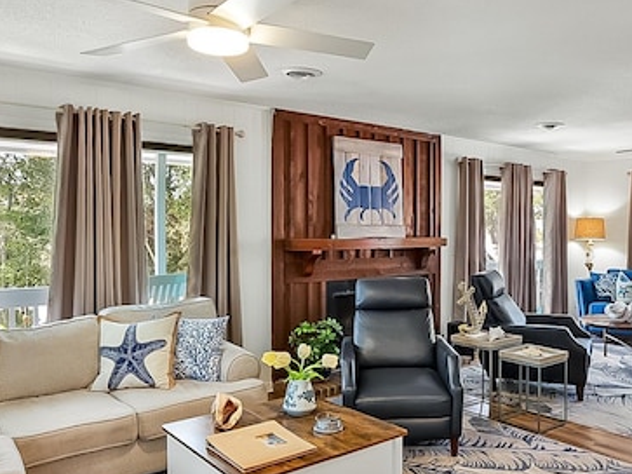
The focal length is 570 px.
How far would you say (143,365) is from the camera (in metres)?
3.53

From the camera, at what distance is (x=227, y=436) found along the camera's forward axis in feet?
8.15

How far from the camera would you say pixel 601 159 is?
751 cm

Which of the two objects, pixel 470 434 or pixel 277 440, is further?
pixel 470 434

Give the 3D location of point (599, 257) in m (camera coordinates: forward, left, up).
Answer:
(7.68, -4.02, -0.28)

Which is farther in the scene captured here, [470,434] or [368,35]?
[470,434]

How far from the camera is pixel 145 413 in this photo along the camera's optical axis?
10.4 feet

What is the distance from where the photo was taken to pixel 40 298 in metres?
4.11

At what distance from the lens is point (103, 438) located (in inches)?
120

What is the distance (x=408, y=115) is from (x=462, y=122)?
2.03ft

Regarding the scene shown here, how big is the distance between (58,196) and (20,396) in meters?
1.28

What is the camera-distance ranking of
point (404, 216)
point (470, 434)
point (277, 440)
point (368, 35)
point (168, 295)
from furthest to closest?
1. point (404, 216)
2. point (168, 295)
3. point (470, 434)
4. point (368, 35)
5. point (277, 440)

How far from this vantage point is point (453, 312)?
6.11 metres

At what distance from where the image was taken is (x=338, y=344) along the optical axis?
482 centimetres

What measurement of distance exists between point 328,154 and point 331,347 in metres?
1.73

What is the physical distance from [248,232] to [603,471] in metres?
3.11

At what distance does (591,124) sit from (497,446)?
3.29 metres

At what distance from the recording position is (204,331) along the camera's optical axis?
3.73 metres

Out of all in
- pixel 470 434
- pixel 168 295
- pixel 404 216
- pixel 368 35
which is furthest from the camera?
pixel 404 216

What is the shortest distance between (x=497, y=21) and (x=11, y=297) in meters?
3.45

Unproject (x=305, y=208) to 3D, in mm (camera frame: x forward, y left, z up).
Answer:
(5090, 74, 248)

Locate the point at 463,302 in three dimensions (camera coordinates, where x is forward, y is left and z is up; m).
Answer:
(4.70, -1.25, -0.55)

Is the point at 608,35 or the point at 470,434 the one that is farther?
the point at 470,434
